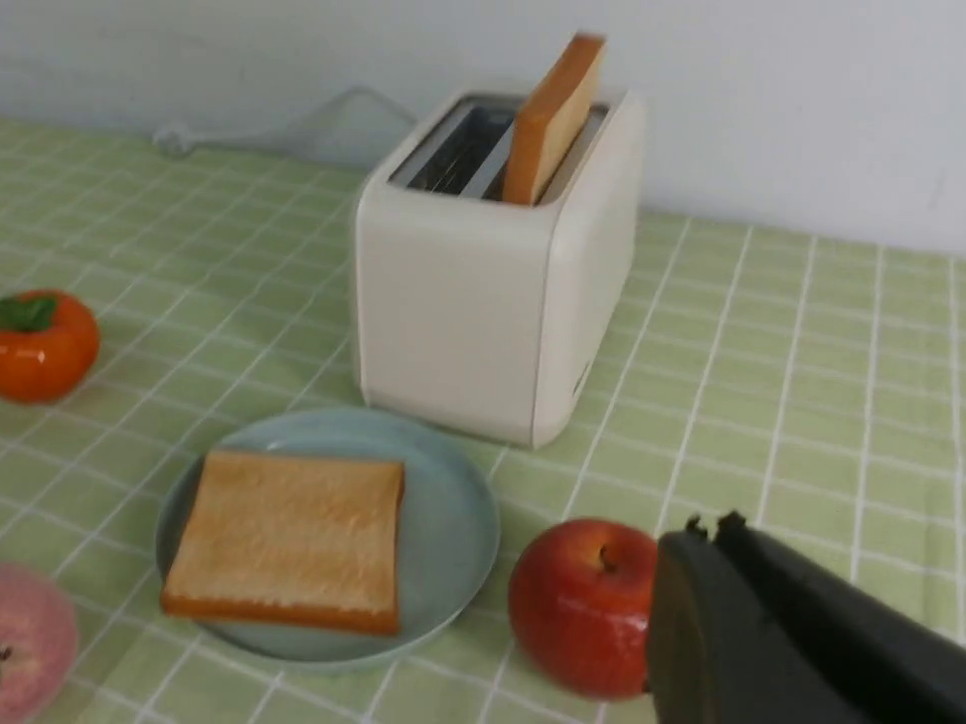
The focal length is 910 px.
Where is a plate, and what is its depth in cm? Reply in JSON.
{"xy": [449, 529], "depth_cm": 50.4}
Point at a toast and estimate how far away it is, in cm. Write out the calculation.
Position in the image: (288, 546)
Edge pixels: (182, 534), (395, 549)
Apparent size = sqrt((395 - 182)^2 + (549 - 534)^2) = 214 px
Actual size: about 11.0 cm
Distance = focal length * actual size / apparent size = 910 * 11.0 / 214 = 46.8 cm
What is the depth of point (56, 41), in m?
1.035
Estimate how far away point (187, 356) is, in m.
0.660
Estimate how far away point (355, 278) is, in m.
0.512
